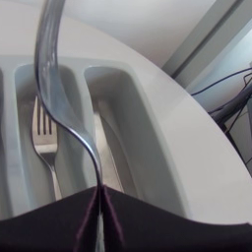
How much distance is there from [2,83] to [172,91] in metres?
0.274

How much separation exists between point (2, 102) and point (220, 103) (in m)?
1.027

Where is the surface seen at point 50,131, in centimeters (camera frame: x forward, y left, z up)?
(20.3, 7.1, -0.5)

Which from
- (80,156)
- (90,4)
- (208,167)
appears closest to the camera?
(80,156)

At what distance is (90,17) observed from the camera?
47.8cm

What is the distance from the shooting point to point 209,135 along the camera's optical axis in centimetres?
35.0

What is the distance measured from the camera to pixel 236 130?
158.6 centimetres

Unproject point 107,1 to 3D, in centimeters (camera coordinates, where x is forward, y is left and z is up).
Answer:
(45.7, 3.6, 28.6)

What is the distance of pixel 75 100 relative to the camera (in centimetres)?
19.3

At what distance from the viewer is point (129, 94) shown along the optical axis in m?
0.235

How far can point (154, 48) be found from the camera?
2.187ft

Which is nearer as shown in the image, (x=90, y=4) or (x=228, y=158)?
(x=228, y=158)

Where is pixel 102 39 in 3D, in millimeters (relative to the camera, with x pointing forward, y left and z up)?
(355, 37, 145)

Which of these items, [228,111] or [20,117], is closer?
[20,117]

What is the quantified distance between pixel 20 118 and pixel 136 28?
1.533ft

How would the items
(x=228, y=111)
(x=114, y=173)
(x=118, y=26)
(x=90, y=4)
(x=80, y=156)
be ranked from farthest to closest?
(x=228, y=111), (x=118, y=26), (x=90, y=4), (x=114, y=173), (x=80, y=156)

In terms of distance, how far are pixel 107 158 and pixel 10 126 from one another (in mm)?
109

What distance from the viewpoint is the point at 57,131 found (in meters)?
0.206

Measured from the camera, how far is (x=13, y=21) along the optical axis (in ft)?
0.927

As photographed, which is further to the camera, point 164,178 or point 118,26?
point 118,26

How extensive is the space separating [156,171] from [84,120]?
3.20 inches

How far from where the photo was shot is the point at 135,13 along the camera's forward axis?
1.698 feet

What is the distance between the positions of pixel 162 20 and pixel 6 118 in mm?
547
